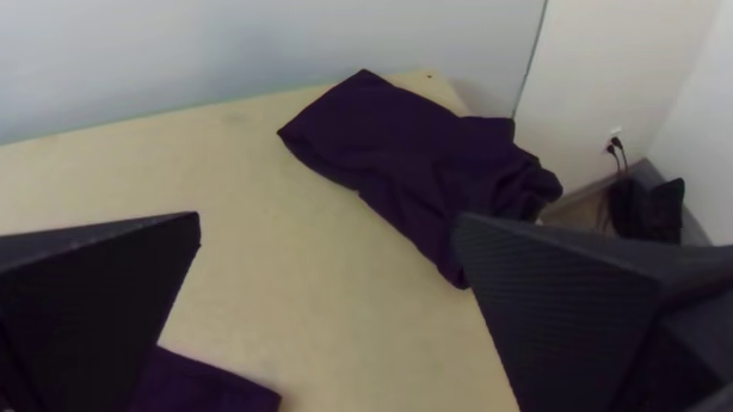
Between the point at [279, 105] and the point at [537, 73], what's closest to the camera?
A. the point at [537, 73]
B. the point at [279, 105]
Answer: B.
How far does the point at [355, 63] lie from the point of view of this shot?
A. 52.0 inches
B. 12.0 inches
C. 5.8 inches
D. 25.0 inches
Answer: D.
Give an estimate of the distance between the point at [595, 1] and the point at [242, 105].
A. 17.2 inches
B. 29.4 inches
Answer: B.
